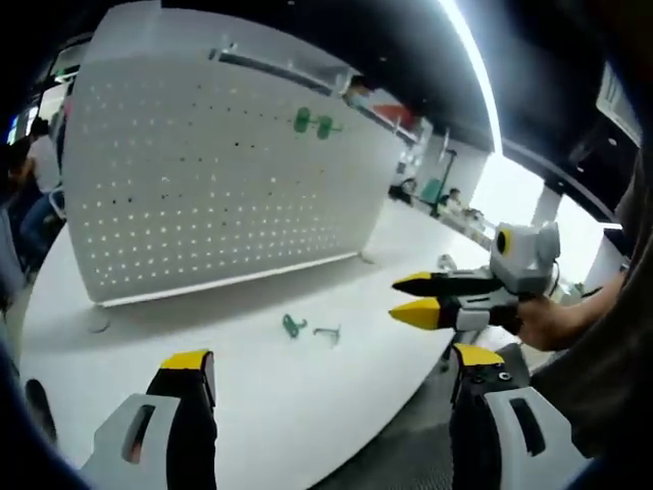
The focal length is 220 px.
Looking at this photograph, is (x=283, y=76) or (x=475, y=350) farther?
(x=283, y=76)

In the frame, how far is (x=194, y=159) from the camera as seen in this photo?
0.235 meters

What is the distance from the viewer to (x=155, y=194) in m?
0.217

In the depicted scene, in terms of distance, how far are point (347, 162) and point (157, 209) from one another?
368 millimetres

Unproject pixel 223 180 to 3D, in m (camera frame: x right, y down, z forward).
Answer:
(-0.156, -0.103, 0.283)

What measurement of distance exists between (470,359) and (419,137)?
523.8 centimetres

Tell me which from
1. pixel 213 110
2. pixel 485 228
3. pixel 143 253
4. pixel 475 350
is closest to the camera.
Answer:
pixel 475 350

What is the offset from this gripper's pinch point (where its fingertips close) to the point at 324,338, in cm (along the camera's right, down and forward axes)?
(-0.5, 10.1, 22.5)

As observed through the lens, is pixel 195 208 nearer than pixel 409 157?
Yes

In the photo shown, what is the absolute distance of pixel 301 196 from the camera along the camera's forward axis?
1.326ft

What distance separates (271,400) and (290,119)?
40.7 centimetres

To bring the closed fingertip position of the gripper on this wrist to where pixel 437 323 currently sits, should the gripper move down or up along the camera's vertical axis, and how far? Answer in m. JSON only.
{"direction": "down", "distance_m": 0.019}

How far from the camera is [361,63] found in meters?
2.520

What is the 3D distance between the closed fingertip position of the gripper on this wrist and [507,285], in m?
0.185

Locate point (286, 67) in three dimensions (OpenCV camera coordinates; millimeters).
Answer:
(-468, -1978, 1713)

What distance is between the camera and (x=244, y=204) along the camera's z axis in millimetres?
330

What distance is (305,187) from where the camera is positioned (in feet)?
1.305

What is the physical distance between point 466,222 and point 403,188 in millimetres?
1608

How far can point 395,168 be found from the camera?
0.568 m

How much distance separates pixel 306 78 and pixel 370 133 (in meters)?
2.369

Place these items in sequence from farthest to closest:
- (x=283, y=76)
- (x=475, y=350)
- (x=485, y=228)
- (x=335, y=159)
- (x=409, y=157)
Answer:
1. (x=409, y=157)
2. (x=485, y=228)
3. (x=283, y=76)
4. (x=335, y=159)
5. (x=475, y=350)

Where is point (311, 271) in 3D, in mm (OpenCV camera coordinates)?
(-42, 51, 519)

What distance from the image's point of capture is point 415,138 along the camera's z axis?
13.238ft

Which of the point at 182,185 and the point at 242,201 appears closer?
the point at 182,185

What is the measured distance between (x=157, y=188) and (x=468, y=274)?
0.410 metres

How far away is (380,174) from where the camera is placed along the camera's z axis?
53.3 cm

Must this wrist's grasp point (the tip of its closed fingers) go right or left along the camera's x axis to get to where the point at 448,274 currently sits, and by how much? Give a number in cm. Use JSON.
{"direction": "right", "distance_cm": 14.5}
